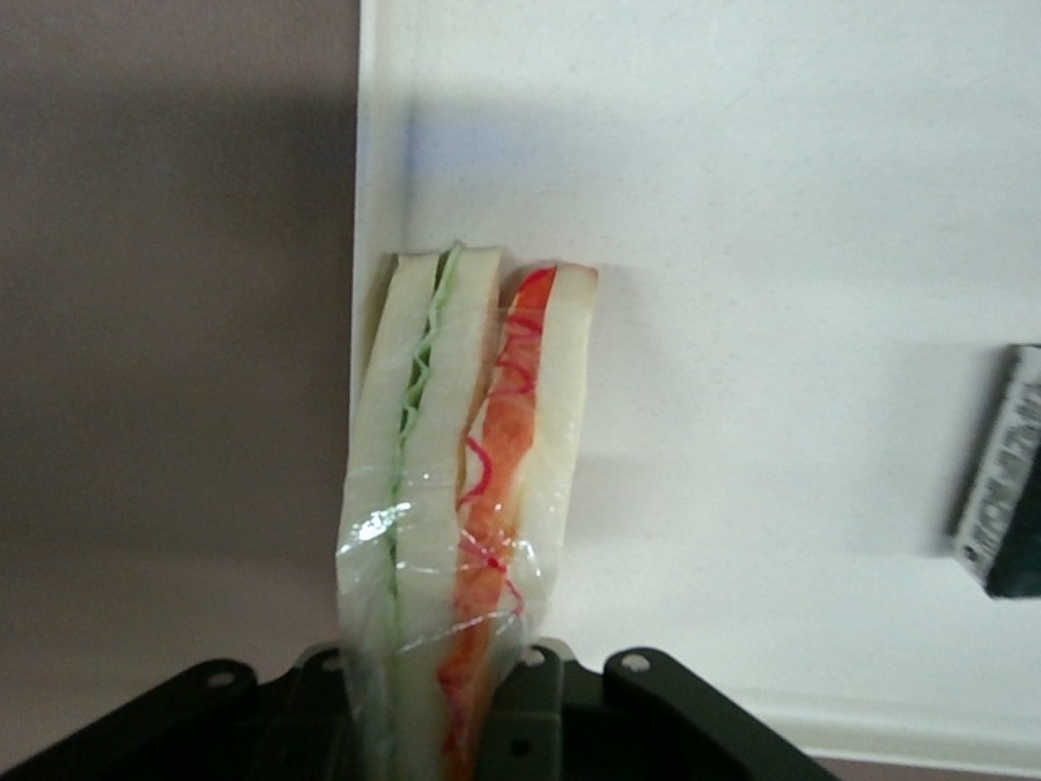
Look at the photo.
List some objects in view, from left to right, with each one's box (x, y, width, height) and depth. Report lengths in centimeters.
- white plastic tray: [355, 0, 686, 774]; 17.2 cm
- black and white package: [955, 345, 86, 254]; 18.9 cm

